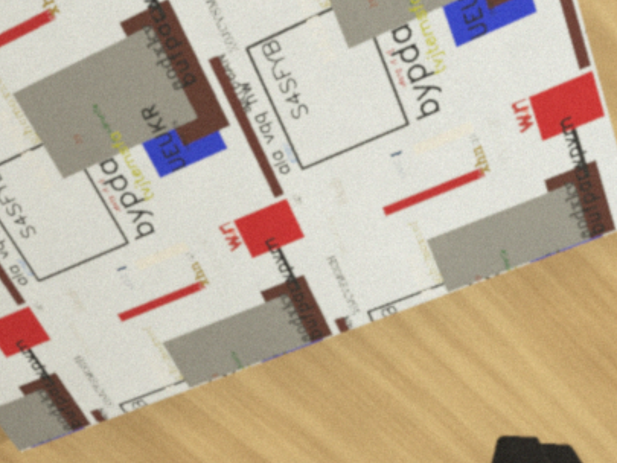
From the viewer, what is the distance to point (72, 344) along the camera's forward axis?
0.21m

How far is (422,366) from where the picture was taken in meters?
0.24

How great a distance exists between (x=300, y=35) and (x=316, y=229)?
50mm

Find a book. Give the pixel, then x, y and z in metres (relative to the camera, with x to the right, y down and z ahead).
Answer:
(206, 130), at (-0.025, -0.025, 0.190)

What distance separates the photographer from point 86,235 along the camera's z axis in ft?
0.66

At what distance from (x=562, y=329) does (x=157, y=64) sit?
140 mm

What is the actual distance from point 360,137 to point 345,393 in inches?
3.47

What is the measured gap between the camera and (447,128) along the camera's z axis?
0.631 feet

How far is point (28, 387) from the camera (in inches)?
8.66

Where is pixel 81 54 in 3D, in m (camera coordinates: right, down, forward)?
(-0.054, -0.042, 0.181)

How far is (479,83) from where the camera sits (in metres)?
0.19

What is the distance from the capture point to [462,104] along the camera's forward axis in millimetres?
190

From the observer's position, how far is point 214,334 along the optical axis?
8.44 inches

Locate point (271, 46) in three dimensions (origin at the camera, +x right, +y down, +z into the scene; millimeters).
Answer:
(-9, -44, 182)
